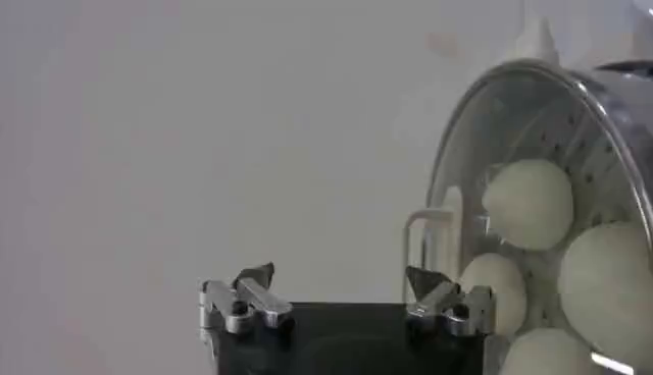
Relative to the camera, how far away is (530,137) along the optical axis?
0.971 ft

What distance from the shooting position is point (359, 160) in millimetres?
578

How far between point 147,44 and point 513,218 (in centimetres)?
59.9

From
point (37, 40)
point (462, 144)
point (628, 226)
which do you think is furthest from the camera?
point (37, 40)

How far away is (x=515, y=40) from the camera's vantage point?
1.912ft

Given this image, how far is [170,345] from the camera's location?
57.3cm

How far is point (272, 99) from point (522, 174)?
1.355 ft

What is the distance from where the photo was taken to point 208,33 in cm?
56.8

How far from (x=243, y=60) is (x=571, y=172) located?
0.497 m

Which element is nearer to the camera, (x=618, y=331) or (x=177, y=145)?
(x=618, y=331)

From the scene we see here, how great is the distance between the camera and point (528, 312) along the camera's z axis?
0.983 ft

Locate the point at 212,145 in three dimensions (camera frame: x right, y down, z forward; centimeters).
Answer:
(-18.8, -7.2, 56.8)

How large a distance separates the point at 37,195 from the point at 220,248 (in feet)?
1.065

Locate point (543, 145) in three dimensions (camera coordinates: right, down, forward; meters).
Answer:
(0.188, -0.037, 0.287)

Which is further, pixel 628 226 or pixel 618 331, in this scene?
pixel 628 226

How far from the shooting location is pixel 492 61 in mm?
583

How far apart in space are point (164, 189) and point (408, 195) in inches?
16.29

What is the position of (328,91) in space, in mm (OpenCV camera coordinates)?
(6, -166, 576)

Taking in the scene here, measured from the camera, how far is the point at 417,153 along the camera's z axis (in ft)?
1.896

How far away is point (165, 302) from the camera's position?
0.571 metres

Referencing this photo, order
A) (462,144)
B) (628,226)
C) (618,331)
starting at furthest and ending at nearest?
(462,144) > (628,226) > (618,331)

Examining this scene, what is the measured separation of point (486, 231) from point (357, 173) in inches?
10.04

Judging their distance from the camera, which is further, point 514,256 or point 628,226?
point 514,256
